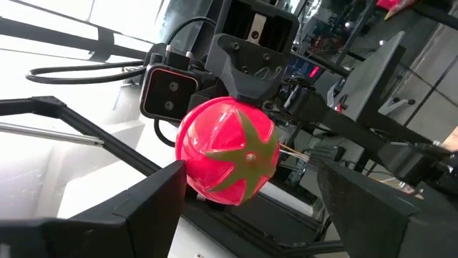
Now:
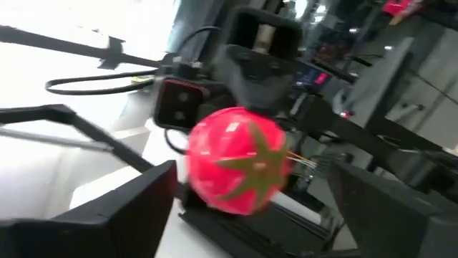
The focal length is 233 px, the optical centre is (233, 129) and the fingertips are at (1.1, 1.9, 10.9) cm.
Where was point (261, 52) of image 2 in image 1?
[253, 43]
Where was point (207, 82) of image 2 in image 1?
[198, 72]
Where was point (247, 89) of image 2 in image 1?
[238, 79]
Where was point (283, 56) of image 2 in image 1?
[275, 48]
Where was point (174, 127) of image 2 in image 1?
[164, 118]
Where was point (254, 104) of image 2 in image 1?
[244, 94]
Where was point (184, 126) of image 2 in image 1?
[174, 117]
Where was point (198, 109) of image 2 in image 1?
[189, 99]
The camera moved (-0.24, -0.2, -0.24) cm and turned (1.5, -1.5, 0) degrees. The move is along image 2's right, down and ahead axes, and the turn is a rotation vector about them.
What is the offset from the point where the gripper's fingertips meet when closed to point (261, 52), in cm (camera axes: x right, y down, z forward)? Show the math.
Same point in image 1: (253, 43)
Lens distortion: small
With the camera's turn undone = (253, 43) rotated by (-1.5, 1.5, 0) degrees = (259, 50)
Parallax in x = 259 − 261 = -2 px, too small to triangulate
Depth by eye ≈ 19.3 cm
Right of the camera = (x − centre x) × depth ÷ focal length = (261 − 233) × 19.3 ÷ 233 = 2.3 cm
Down from the camera = (y − centre y) × depth ÷ focal length = (52 − 129) × 19.3 ÷ 233 = -6.4 cm
Offset = (right, down, depth) − fingertips = (2.3, -6.4, 19.3) − (1.1, 1.9, 10.9) = (1.2, -8.3, 8.4) cm
Between the fingers? no
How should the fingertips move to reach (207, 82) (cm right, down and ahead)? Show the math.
Same point in image 1: (198, 72)
Lens distortion: small
With the camera's turn undone = (198, 72) rotated by (-1.5, 1.5, 0) degrees = (204, 79)
Parallax in x = 204 − 207 = -3 px, too small to triangulate
Depth by eye ≈ 21.6 cm
Right of the camera = (x − centre x) × depth ÷ focal length = (207 − 233) × 21.6 ÷ 233 = -2.4 cm
Down from the camera = (y − centre y) × depth ÷ focal length = (82 − 129) × 21.6 ÷ 233 = -4.4 cm
Offset = (right, down, depth) − fingertips = (-2.4, -4.4, 21.6) − (1.1, 1.9, 10.9) = (-3.5, -6.3, 10.7) cm
Between the fingers? no
